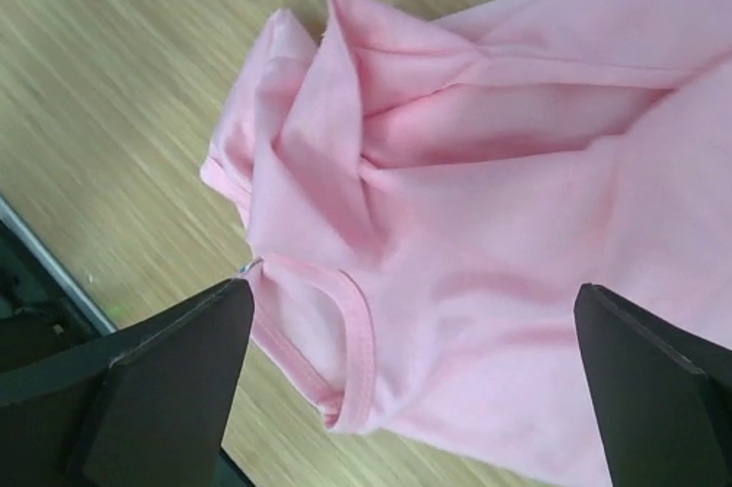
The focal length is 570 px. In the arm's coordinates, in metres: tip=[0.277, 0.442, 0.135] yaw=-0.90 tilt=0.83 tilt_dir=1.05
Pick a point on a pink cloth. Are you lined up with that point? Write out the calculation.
Pink cloth: pixel (652, 125)
Spot straight below the gripper: (500, 246)
Error right in the picture ≈ 0.057 m
Error up in the picture ≈ 0.049 m
Picture right, in the arm's axes = (cos(yaw), sin(yaw)) = (cos(-0.90), sin(-0.90)) = (0.622, -0.783)
Picture up, in the arm's axes = (-sin(yaw), cos(yaw)) = (0.783, 0.622)
Move = error right · picture right + error up · picture up = 0.057 · (0.622, -0.783) + 0.049 · (0.783, 0.622) = (0.074, -0.014) m
New position = tip + move = (0.277, 0.442) + (0.074, -0.014) = (0.351, 0.428) m
Distance to move = √(0.074² + (-0.014)²) = 0.075 m
Lined up (within 0.02 m)? 0.075 ≥ 0.02, so no
